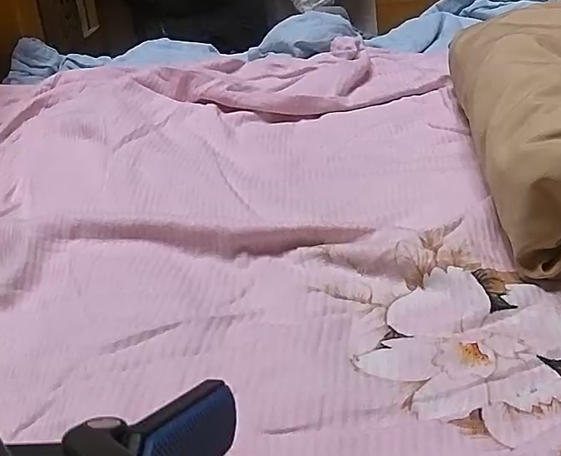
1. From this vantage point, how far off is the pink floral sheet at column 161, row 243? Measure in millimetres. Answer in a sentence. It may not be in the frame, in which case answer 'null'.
As far as I can tell, the pink floral sheet at column 161, row 243 is 380mm from the camera.
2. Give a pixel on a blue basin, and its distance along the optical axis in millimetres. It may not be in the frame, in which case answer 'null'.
null
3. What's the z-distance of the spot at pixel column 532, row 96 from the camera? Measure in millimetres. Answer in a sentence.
From the viewpoint of this photo, the spot at pixel column 532, row 96 is 331mm away.
